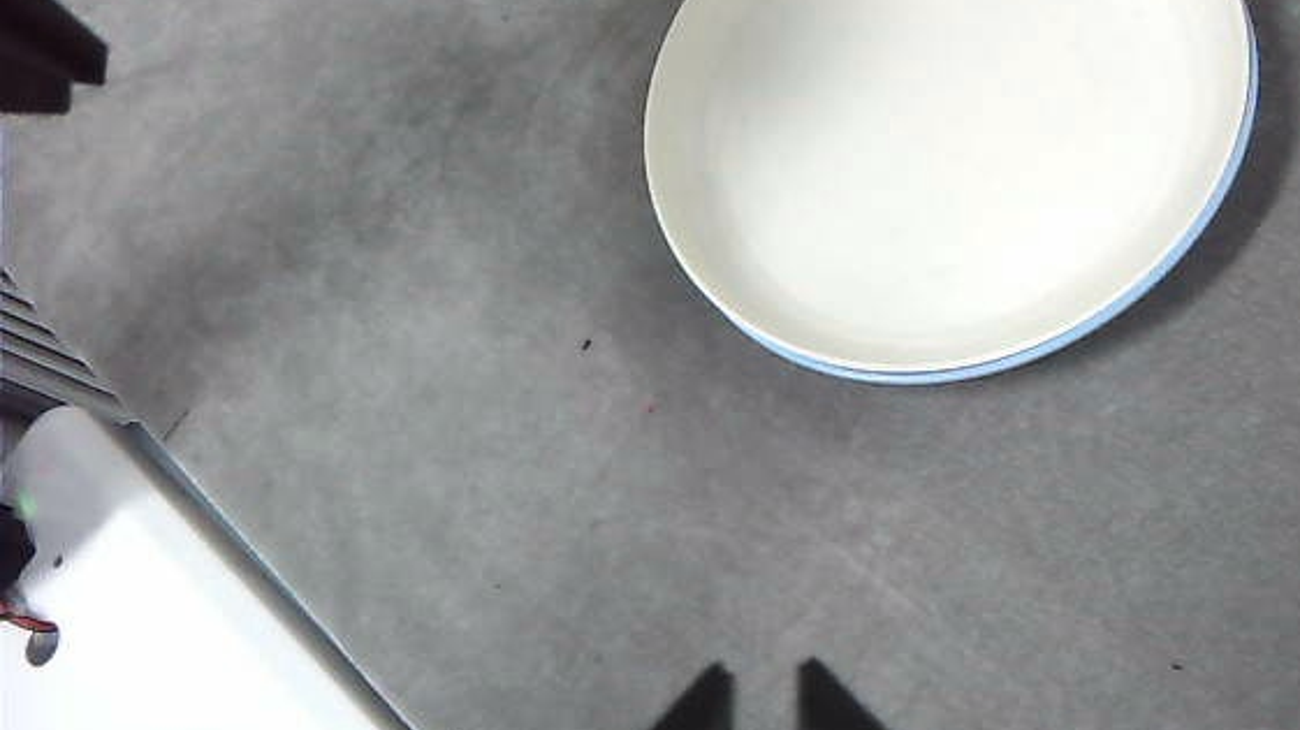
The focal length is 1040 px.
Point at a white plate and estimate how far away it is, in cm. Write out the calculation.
Position in the image: (955, 121)
Opposite edges: (643, 139), (1247, 139)
Span in the image = 1247 - 643 = 604 px
Actual span ≈ 20.5 cm
Depth = focal length × actual span / span in the image = 1040 × 20.5 / 604 = 35.3 cm
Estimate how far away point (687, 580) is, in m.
0.37
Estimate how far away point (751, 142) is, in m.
0.40
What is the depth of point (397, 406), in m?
0.44
